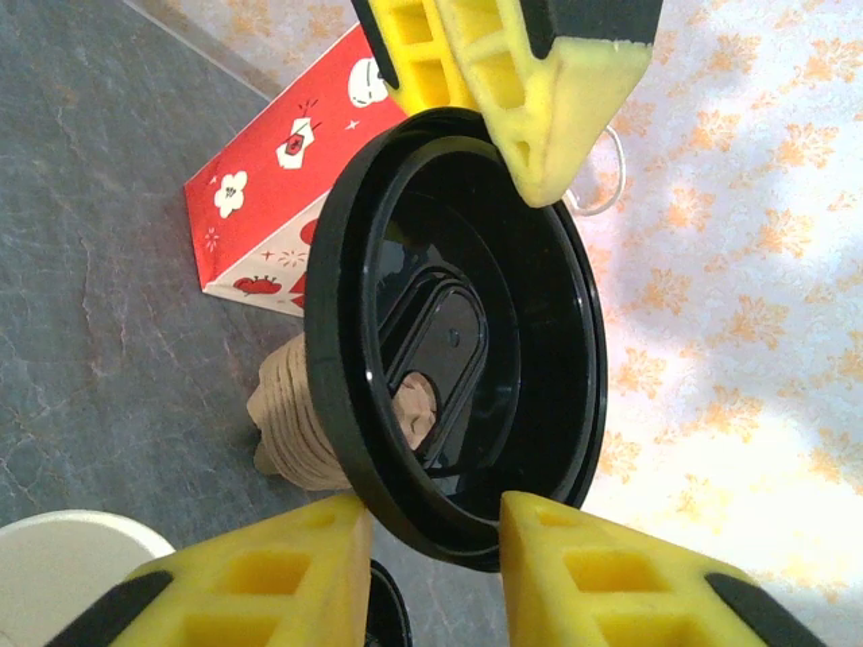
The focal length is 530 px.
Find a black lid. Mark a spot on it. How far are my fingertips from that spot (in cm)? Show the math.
Where the fingertips would meet: at (439, 517), depth ~ 9.3 cm
Black lid: at (441, 279), depth ~ 12.5 cm
Ahead = object depth - fingertip depth = 12.5 - 9.3 = 3.2 cm
Right of the fingertips ~ 0.1 cm
Down from the fingertips ~ -4.4 cm
Distance = sqrt(ahead**2 + right**2 + down**2) = sqrt(3.2**2 + 0.1**2 + (-4.4)**2) = 5.4 cm
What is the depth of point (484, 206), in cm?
12.7
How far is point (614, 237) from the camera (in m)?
0.623
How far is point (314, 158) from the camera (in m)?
0.364
